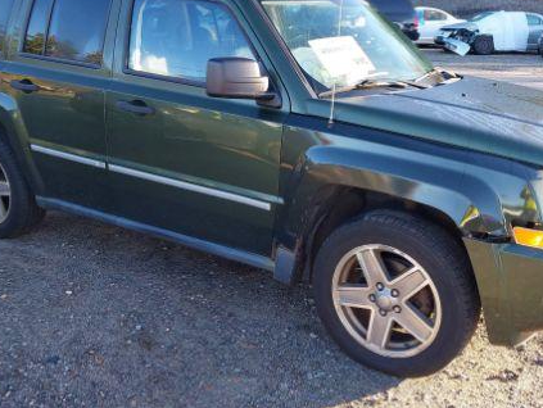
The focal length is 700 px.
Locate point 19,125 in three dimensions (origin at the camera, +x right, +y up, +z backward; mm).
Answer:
(-1705, 537, -4767)

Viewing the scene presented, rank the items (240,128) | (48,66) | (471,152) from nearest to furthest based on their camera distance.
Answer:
(471,152) → (240,128) → (48,66)

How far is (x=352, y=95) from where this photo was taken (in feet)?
12.1

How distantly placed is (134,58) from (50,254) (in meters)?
1.63

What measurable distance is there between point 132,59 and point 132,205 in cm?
90

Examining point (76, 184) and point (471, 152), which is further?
point (76, 184)

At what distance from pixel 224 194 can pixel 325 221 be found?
596 mm

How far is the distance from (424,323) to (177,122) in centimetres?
174

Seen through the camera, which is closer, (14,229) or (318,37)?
(318,37)

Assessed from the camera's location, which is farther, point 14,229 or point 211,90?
point 14,229

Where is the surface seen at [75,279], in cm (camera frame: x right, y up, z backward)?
(-127, -48, -459)

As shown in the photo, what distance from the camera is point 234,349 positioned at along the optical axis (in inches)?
148

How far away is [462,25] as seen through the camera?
71.9 feet

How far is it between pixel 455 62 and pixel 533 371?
17.1 m

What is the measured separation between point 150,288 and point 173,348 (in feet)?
2.53

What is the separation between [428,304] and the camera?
3.42 metres

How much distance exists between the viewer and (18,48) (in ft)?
15.6

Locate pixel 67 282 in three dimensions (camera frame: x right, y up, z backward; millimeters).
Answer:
(-1299, -500, -4531)

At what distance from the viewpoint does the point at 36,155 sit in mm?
4753

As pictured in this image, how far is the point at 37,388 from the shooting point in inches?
134

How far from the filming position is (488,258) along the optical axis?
10.1 feet

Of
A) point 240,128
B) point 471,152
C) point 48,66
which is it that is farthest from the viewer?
point 48,66

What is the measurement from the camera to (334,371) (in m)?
3.58
